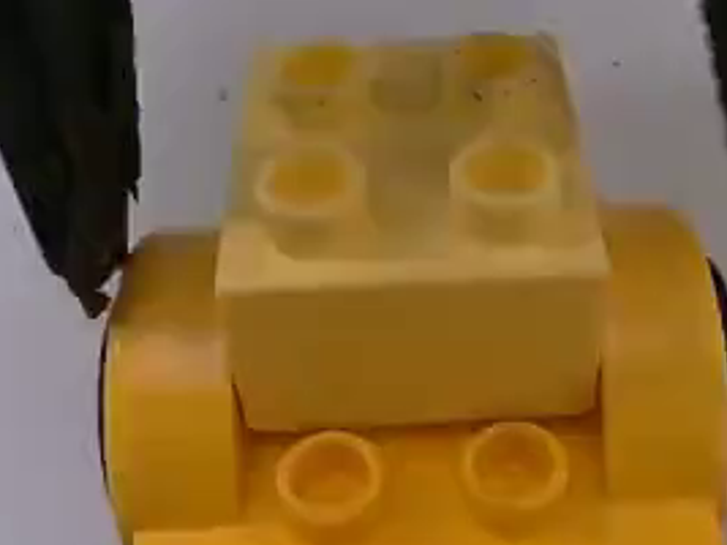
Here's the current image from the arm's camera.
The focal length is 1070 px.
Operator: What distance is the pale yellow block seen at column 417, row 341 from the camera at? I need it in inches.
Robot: It's 3.6in away.
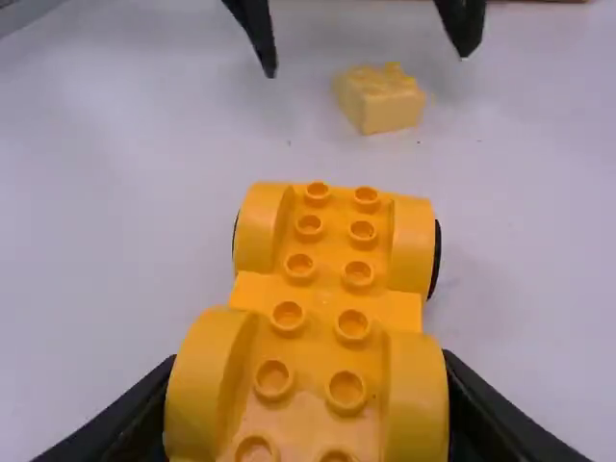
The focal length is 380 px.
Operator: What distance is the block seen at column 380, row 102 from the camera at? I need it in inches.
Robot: It's 7.2in away.
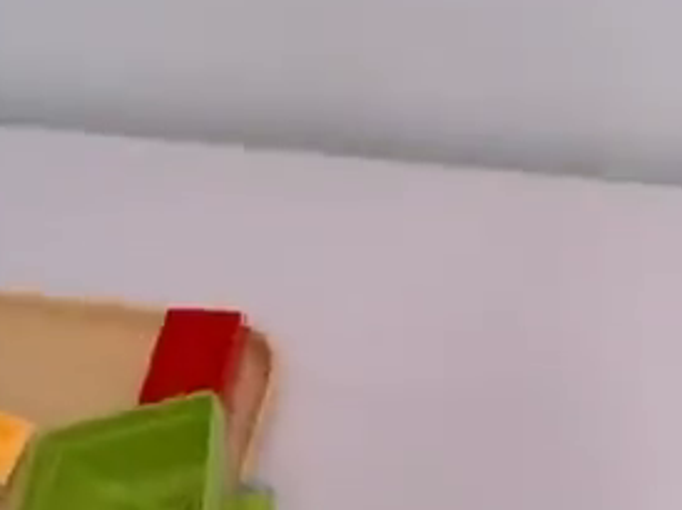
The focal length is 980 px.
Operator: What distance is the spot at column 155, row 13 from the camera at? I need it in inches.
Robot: It's 22.6in away.
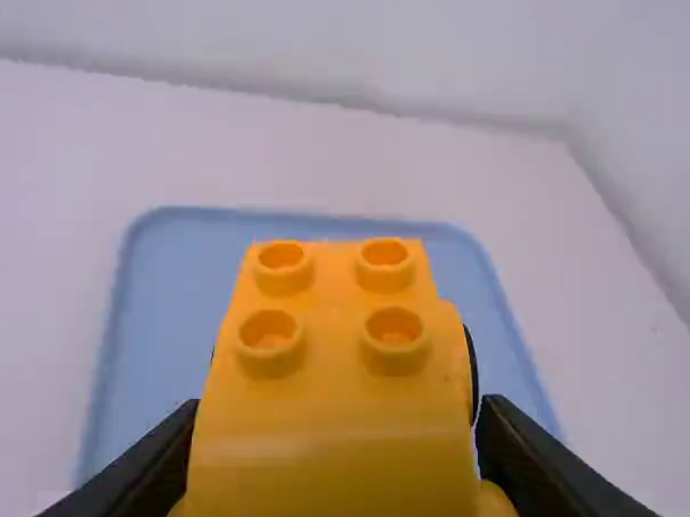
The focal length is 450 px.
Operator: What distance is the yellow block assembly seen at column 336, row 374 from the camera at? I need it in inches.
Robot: It's 2.5in away.
